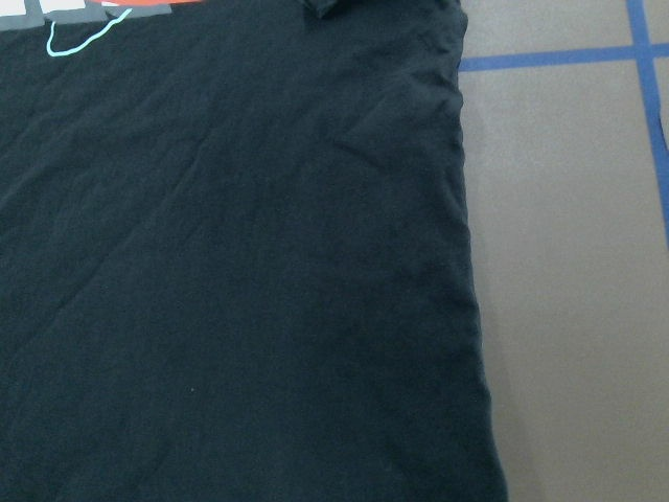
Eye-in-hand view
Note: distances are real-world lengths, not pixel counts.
<question>I'd like to know the distance between point (528, 130) and point (211, 451). Use a full sentence.</question>
<answer>Going straight from point (528, 130) to point (211, 451) covers 267 mm.</answer>
<question>How far from the camera would you say point (315, 474) is? Use a full sentence.</question>
<answer>The depth of point (315, 474) is 258 mm.</answer>
<question>Estimate the distance between the camera and point (458, 120). Use a full sentence.</question>
<answer>Seen from the camera, point (458, 120) lies at a depth of 300 mm.</answer>
<question>Is point (528, 130) at less than 410 mm from the camera? Return a boolean.</question>
<answer>True</answer>
<question>I want the one farther from the camera, point (16, 289) or point (211, 451). Use a full sentence.</question>
<answer>Of point (16, 289) and point (211, 451), the one farther from the camera is point (16, 289).</answer>
<question>What's the depth of point (539, 99) in this frame? Use a full sentence.</question>
<answer>Looking through the camera, point (539, 99) is about 303 mm away.</answer>
<question>Quick one: depth of point (125, 283)? Use a full sentence.</question>
<answer>The z-distance from the camera to point (125, 283) is 304 mm.</answer>
